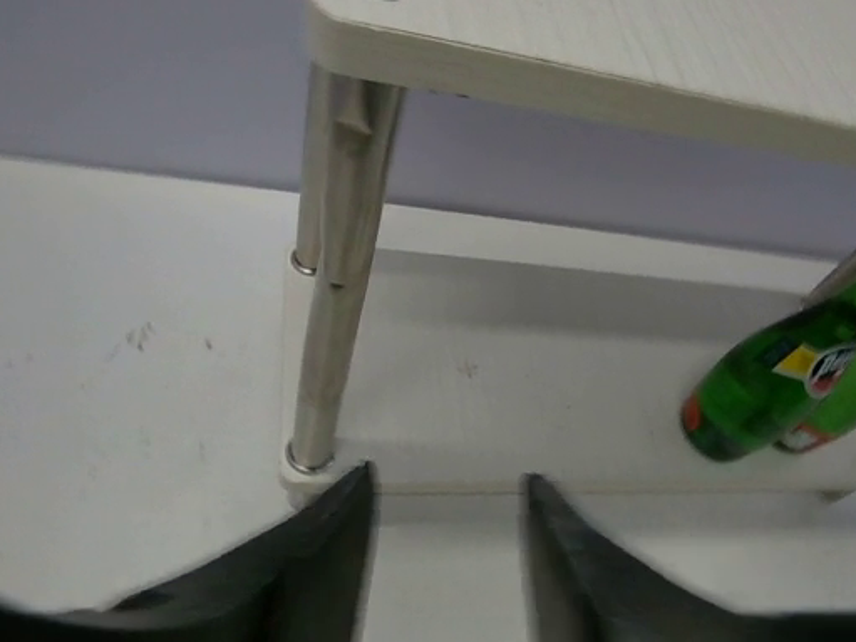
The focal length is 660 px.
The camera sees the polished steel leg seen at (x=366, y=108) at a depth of 8 in.
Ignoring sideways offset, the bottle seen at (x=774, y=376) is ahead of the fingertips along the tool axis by 8 in.
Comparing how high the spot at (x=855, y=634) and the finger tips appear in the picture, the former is lower.
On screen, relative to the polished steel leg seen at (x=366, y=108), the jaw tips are lower.
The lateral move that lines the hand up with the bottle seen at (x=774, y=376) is 8 in to the right.
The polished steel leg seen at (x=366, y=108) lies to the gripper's left.
